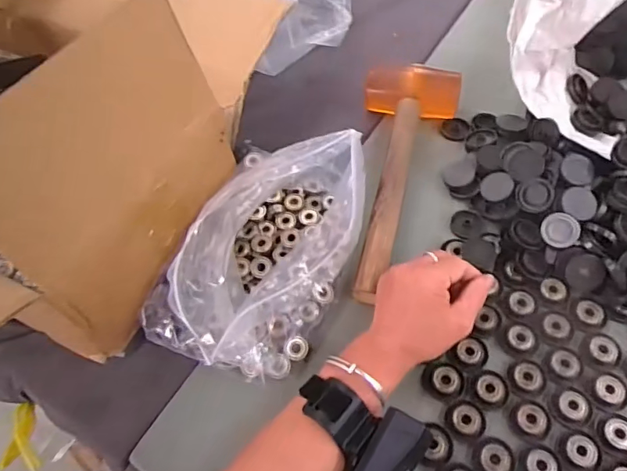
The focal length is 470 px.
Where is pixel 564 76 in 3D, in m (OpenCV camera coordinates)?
(0.269, -0.170, 0.506)

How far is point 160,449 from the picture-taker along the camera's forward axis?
405 millimetres

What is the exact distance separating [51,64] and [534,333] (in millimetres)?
432

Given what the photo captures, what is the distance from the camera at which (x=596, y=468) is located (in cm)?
36.3

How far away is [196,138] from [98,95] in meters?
0.100

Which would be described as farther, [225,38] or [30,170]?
[225,38]

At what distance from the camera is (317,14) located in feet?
2.208

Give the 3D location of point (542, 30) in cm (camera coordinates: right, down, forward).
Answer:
(23.8, -21.3, 49.1)

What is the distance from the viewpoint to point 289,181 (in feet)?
1.697

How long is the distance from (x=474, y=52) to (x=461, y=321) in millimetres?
424

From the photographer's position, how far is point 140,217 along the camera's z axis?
40.5 centimetres

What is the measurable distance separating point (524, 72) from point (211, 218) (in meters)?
0.382

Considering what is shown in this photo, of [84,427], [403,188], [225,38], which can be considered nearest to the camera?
[84,427]

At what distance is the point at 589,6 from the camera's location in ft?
1.655

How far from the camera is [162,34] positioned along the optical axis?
386mm

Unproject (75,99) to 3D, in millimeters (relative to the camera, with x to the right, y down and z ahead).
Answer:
(-171, -97, 339)

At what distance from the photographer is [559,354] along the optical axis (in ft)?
1.325

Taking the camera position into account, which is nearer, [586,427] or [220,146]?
[586,427]

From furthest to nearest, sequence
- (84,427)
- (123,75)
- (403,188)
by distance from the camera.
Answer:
(403,188), (84,427), (123,75)

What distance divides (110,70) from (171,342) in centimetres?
23.6

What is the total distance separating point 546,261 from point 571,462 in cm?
17.2

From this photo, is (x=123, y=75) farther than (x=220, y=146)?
No

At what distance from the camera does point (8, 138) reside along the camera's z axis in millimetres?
304
